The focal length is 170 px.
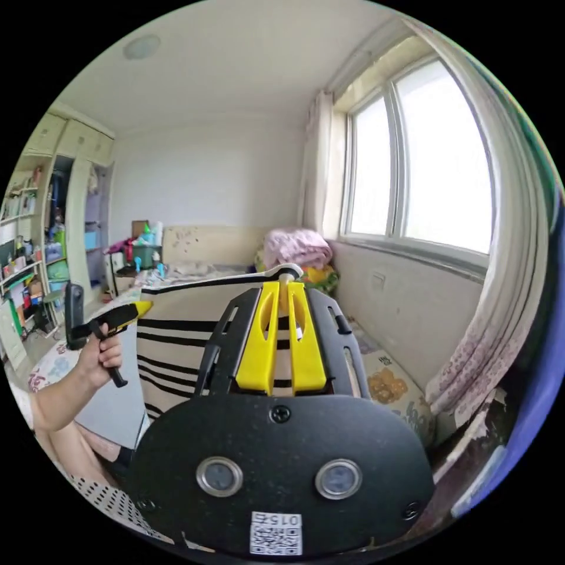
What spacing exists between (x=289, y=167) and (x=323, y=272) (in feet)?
5.127

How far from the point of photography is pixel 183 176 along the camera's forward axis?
6.056ft

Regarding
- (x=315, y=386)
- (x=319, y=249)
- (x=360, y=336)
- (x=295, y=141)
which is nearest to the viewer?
(x=315, y=386)

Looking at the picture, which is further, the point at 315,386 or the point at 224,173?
the point at 224,173

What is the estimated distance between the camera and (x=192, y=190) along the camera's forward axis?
6.327 feet

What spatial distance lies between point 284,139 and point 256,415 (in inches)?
97.08

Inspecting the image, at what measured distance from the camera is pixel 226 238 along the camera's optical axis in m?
2.157

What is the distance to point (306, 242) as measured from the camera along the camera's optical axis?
106.9 cm

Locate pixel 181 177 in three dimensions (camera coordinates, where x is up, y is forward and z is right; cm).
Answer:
(157.9, 184.2, -142.3)

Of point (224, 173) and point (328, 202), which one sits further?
point (224, 173)

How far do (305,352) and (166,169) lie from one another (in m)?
2.981

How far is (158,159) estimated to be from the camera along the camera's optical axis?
167.5 cm

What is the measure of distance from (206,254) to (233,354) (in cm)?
235.2

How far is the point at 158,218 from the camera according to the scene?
1940 millimetres

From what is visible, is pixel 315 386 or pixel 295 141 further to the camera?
pixel 295 141

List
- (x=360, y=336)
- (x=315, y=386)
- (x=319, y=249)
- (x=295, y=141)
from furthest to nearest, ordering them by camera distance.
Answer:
(x=295, y=141) → (x=319, y=249) → (x=360, y=336) → (x=315, y=386)

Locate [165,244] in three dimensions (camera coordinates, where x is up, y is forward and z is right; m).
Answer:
(0.607, 2.005, -1.648)

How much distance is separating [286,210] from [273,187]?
34.6 centimetres

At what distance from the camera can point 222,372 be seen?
62 mm

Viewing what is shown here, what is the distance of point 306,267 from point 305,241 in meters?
0.173

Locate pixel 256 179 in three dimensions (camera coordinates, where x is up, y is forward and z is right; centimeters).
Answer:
(136.9, 186.2, -29.6)

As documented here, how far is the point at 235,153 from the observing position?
173.5 centimetres

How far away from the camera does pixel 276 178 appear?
1.835m
